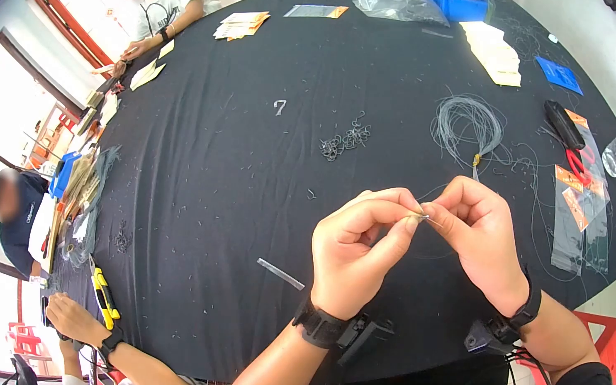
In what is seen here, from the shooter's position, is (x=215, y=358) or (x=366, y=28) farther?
(x=366, y=28)

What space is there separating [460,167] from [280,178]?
0.869 feet

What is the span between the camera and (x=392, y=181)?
333mm

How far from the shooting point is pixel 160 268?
36.8cm

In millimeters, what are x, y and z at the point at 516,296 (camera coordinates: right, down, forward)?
(193, 93, 160)

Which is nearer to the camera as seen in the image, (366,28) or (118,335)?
(118,335)

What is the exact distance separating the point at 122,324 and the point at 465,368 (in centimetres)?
63.7

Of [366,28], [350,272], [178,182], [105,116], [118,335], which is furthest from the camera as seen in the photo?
[105,116]

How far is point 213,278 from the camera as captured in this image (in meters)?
0.34

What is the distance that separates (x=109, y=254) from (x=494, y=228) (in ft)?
2.16

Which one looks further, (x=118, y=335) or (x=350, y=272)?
(x=118, y=335)

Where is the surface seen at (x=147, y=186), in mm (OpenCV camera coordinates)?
(-337, -20, 454)

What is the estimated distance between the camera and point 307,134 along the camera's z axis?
39.6 cm

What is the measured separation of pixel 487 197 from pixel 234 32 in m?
0.76

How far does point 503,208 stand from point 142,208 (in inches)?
22.34

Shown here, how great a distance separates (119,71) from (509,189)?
1278 mm

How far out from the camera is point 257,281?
1.052ft

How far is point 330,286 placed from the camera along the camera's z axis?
0.20 metres

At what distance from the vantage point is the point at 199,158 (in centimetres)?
43.9

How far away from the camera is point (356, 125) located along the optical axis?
384 mm

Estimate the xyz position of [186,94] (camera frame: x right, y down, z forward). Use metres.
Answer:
(-0.303, -0.248, 0.549)

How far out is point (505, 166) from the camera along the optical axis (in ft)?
0.98

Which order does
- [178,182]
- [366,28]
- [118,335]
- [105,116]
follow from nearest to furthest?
[118,335], [178,182], [366,28], [105,116]
